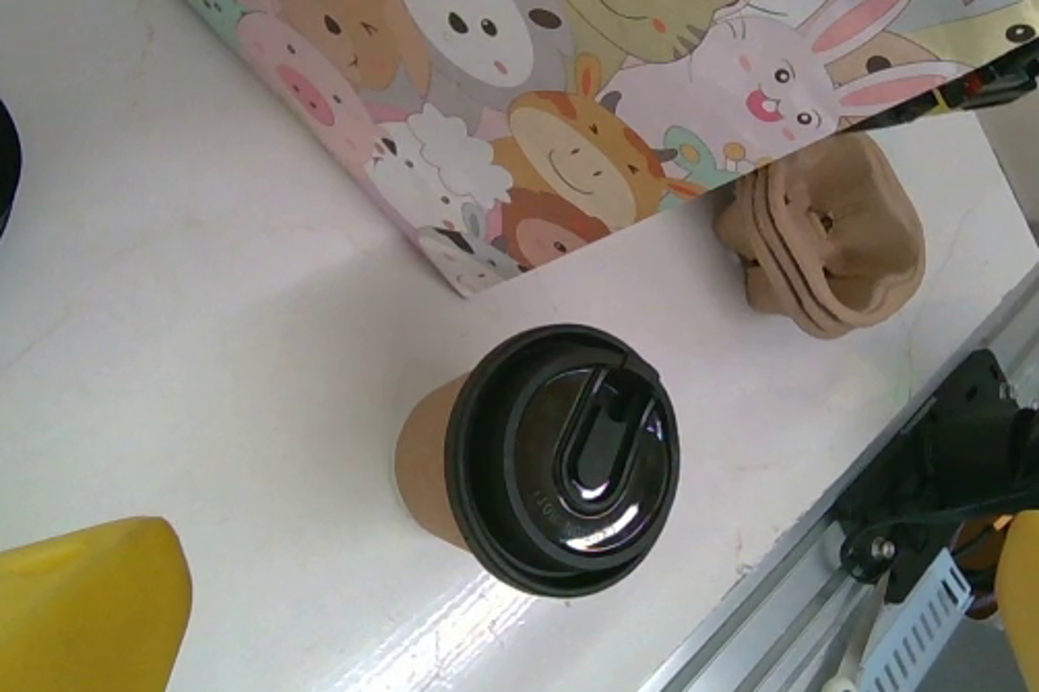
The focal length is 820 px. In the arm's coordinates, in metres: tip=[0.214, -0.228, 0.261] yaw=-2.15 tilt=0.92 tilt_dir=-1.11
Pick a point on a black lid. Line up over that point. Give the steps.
Black lid: at (560, 463)
Where the gripper would land: (212, 531)
Offset right in the picture ≈ 0.082 m
Offset up in the picture ≈ 0.020 m
Picture right, in the arm's axes = (cos(yaw), sin(yaw)) = (cos(-2.15), sin(-2.15)) = (-0.547, -0.837)
Picture up, in the arm's axes = (-sin(yaw), cos(yaw)) = (0.837, -0.547)
Move = offset right × picture right + offset up × picture up = 0.082 × (-0.547, -0.837) + 0.020 × (0.837, -0.547) = (-0.028, -0.080) m
New position = tip + move = (0.214, -0.228) + (-0.028, -0.080) = (0.186, -0.308) m
Length of the move = √((-0.028)² + (-0.080)²) = 0.085 m
Lined up to begin with (within 0.02 m)? 0.085 ≥ 0.02, so no
